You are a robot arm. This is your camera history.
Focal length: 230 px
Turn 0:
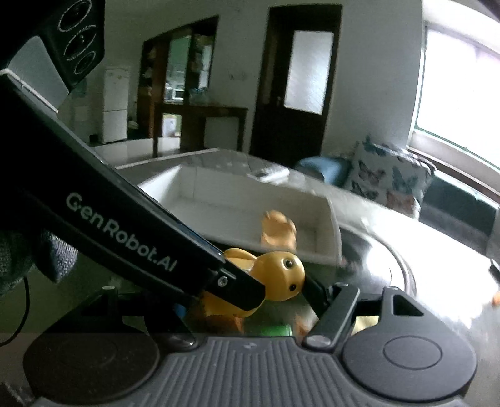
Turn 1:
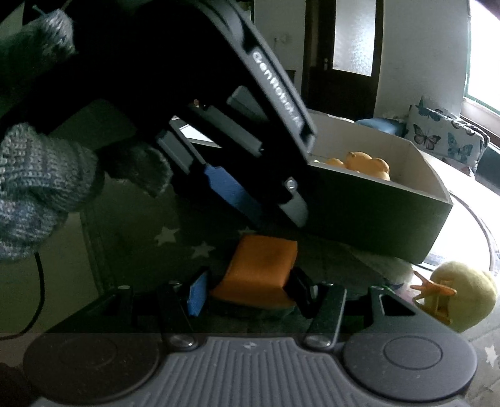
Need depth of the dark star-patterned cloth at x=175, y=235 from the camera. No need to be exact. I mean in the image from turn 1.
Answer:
Its depth is about 0.2 m.
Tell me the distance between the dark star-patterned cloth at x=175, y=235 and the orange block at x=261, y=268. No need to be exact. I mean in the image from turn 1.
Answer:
Straight line: 0.1 m.
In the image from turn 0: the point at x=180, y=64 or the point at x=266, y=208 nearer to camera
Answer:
The point at x=266, y=208, it seems.
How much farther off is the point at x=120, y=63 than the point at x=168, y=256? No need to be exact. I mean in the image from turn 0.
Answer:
Just about 3.0 m.
